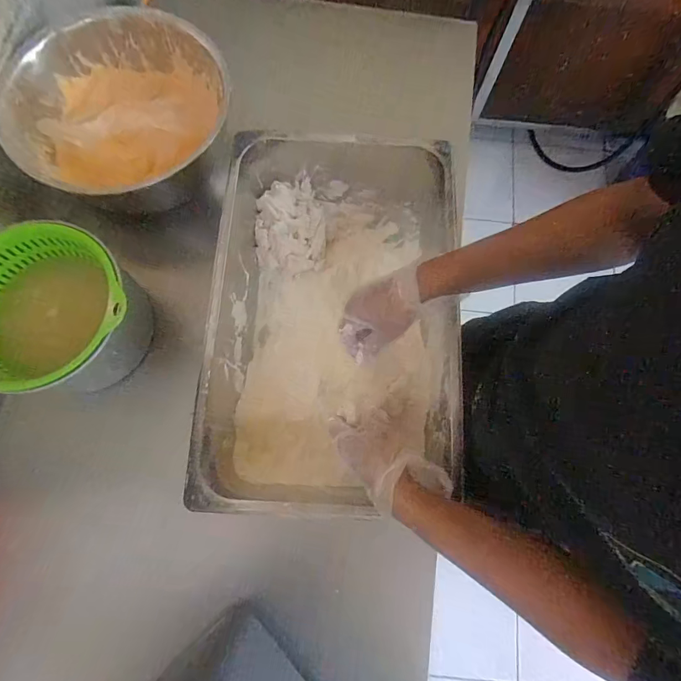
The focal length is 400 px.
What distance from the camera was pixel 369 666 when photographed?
2.064 feet

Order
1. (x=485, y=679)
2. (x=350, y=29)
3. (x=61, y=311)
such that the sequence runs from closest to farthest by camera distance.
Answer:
(x=61, y=311), (x=350, y=29), (x=485, y=679)

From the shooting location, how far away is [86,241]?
0.558 meters

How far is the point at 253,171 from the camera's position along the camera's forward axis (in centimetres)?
63.7

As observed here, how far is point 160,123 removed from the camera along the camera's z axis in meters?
0.699

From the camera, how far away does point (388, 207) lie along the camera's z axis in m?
0.727

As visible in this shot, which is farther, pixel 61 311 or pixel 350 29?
pixel 350 29

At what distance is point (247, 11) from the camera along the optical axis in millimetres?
907

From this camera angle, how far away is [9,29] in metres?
0.640

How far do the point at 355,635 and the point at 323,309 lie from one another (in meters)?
0.533

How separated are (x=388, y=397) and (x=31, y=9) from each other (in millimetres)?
865

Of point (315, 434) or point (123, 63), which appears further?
point (123, 63)

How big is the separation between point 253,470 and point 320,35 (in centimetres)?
100.7

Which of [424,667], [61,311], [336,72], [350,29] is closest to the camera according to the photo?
[61,311]

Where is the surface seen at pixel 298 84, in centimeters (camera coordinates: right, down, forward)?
(-11.6, -70.1, 109.7)

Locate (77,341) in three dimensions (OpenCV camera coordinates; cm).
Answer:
(-39.1, 0.1, 60.5)

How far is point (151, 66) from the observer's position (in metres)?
0.754

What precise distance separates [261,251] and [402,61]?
0.877 meters

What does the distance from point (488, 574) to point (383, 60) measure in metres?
1.269

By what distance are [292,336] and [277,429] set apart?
0.151 metres

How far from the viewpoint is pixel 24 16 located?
654 millimetres

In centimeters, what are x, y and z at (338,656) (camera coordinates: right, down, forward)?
(-0.4, 47.4, 61.3)

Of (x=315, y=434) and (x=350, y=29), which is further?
(x=350, y=29)
